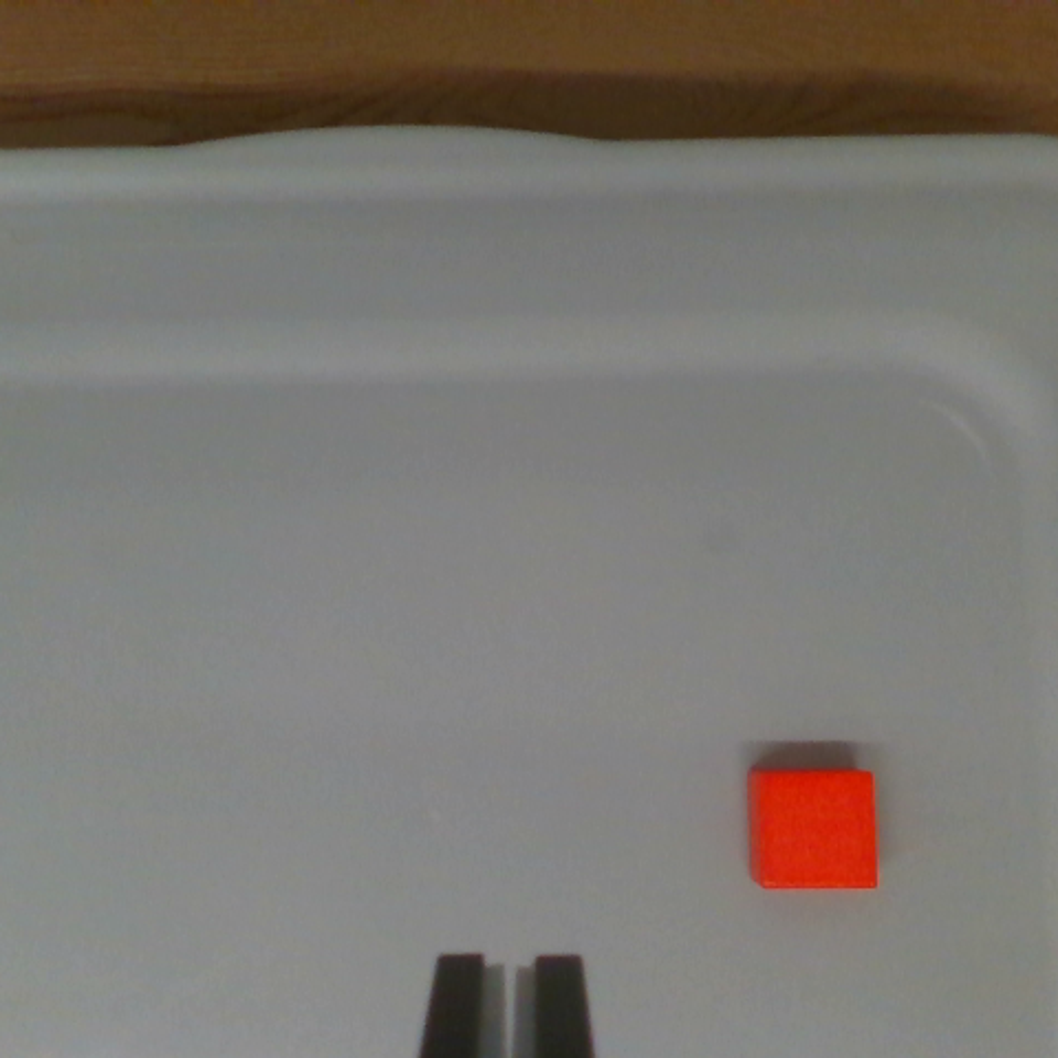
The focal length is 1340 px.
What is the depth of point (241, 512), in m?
0.541
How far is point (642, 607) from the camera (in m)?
0.543
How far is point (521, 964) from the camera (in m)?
0.527
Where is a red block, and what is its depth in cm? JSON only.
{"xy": [810, 816], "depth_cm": 51.7}
